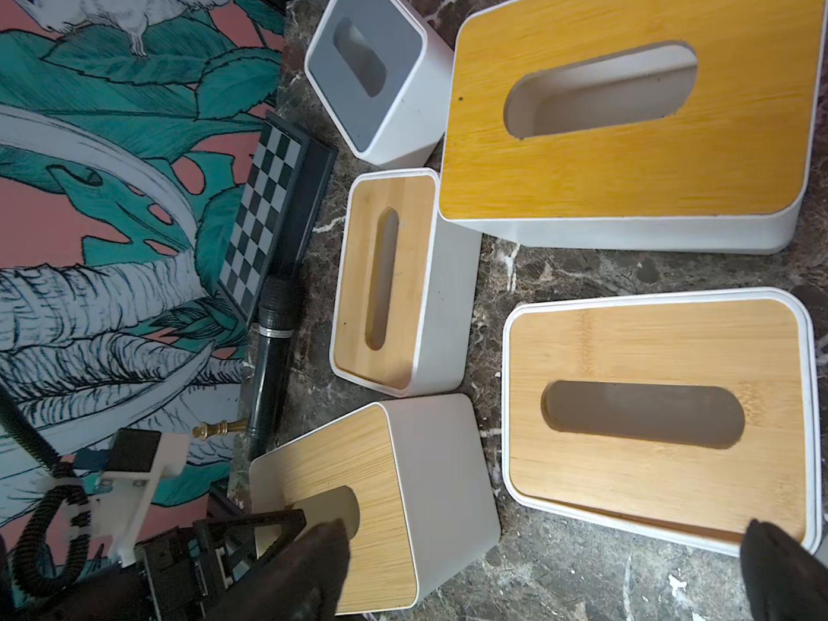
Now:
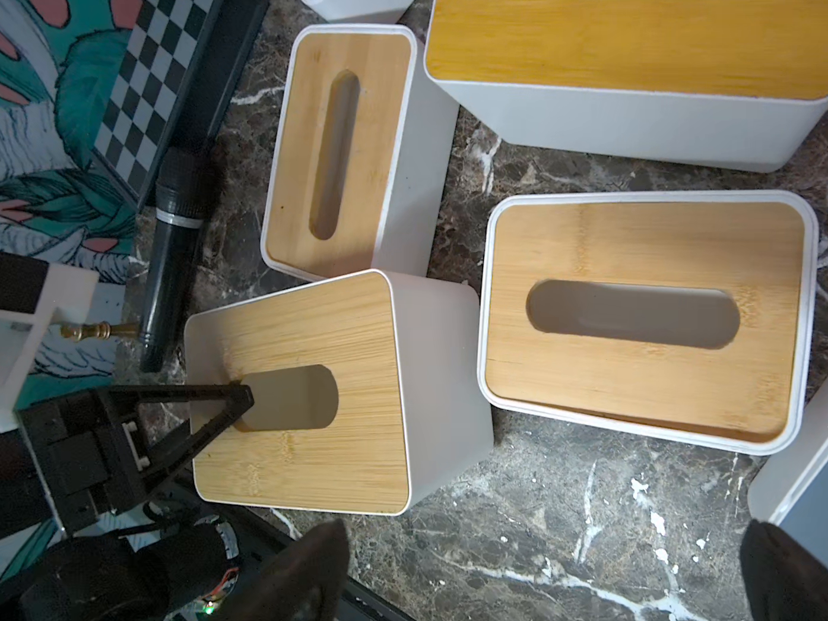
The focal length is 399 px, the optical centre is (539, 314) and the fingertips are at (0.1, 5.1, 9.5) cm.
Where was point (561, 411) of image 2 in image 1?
[582, 511]
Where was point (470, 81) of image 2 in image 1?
[473, 219]
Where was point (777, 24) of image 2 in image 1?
[726, 147]
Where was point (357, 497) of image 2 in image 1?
[381, 595]
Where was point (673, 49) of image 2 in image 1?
[636, 177]
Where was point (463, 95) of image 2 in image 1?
[472, 226]
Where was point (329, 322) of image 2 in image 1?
[349, 449]
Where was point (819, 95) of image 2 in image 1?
[775, 209]
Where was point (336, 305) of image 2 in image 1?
[353, 434]
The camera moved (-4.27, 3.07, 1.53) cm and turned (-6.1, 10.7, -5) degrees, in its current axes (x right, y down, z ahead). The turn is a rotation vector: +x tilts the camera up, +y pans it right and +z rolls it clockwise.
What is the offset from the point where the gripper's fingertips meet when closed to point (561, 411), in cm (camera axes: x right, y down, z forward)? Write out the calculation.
In image 1: (582, 511)
Lens distortion: small
Corrected for the turn = (582, 511) rotated by (6.1, -10.7, 5) degrees = (492, 460)
Disparity in x = 492 - 561 = -69 px
Pixels from centre = 492 - 539 = -47 px
Depth = (focal length * move right - pixels from centre * move ahead) / disparity = (399 * (-4.27) - (-47) * 1.53) / (-69) = (-1703.73 - (-71.91)) / (-69) = -1631.82 / (-69) = 23.6 cm
Right of the camera: about 1.3 cm
Down from the camera: about 5.3 cm
Offset = (right, down, depth) - fingertips = (1.3, 5.3, 23.6) - (0.1, 5.1, 9.5) = (1.2, 0.2, 14.1) cm
Between the fingers? no
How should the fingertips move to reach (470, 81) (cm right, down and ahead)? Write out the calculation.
In image 1: (473, 219)
Lens distortion: small, but non-square pixels can throw off triangulation
Depth by eye: about 21.4 cm
Right of the camera: about -3.7 cm
Down from the camera: about -11.6 cm
Offset = (right, down, depth) - fingertips = (-3.7, -11.6, 21.4) - (0.1, 5.1, 9.5) = (-3.8, -16.7, 11.9) cm
Between the fingers? no
